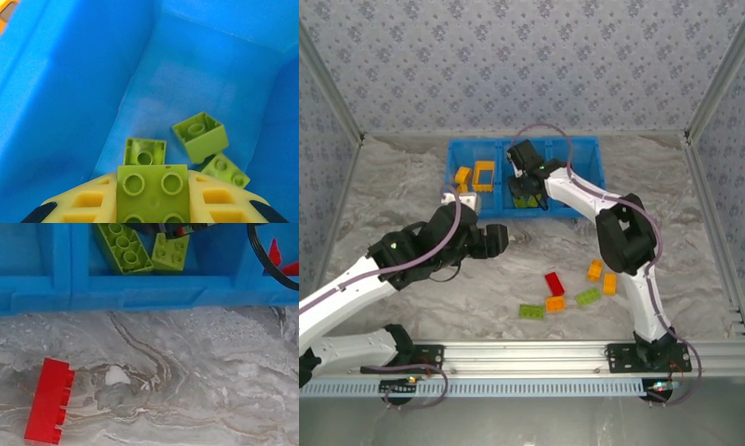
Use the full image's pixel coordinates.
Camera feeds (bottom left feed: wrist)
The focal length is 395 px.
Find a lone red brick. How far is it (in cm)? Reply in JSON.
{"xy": [49, 401], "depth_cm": 29.1}
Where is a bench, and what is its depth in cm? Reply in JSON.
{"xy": [174, 441], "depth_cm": 35.0}
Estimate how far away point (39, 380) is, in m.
0.292
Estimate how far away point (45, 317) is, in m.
0.339
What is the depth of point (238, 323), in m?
0.411
